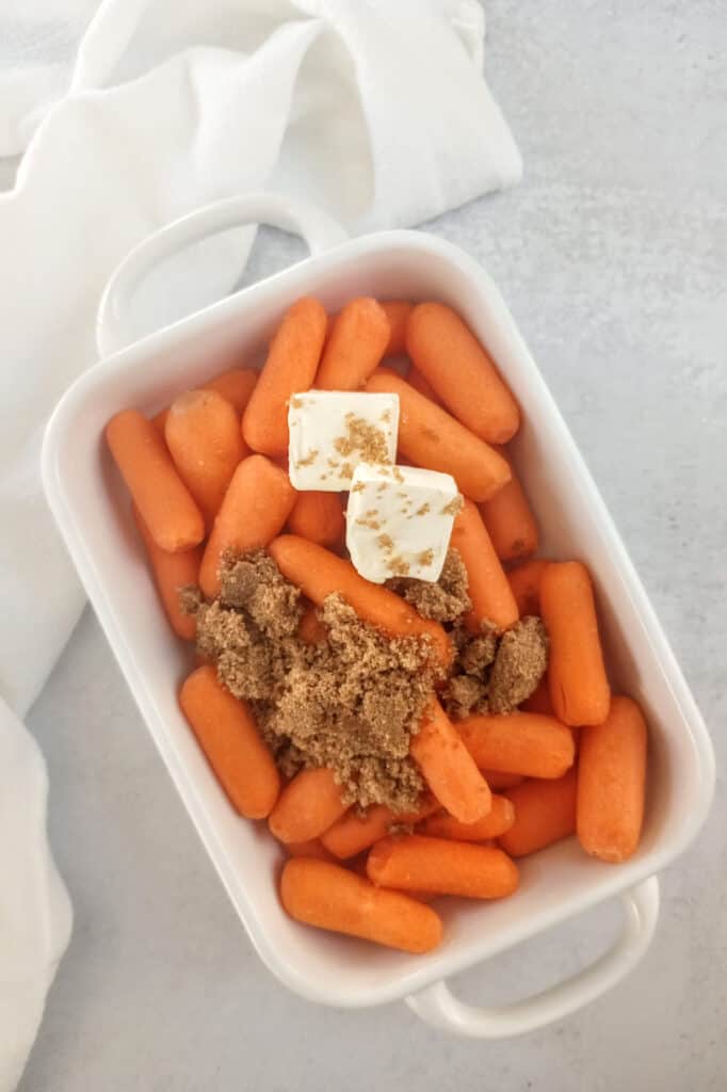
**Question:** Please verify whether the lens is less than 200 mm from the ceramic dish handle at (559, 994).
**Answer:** Nope

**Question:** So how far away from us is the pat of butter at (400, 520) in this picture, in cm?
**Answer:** Its depth is about 39.4 cm.

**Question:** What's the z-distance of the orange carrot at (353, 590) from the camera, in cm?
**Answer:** 41.1 cm or so.

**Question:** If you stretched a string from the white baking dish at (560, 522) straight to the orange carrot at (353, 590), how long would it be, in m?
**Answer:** About 0.063 m apart.

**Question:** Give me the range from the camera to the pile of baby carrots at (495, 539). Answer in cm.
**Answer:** I'd say 43.9 cm.

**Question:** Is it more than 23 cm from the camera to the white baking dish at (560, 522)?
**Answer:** Yep

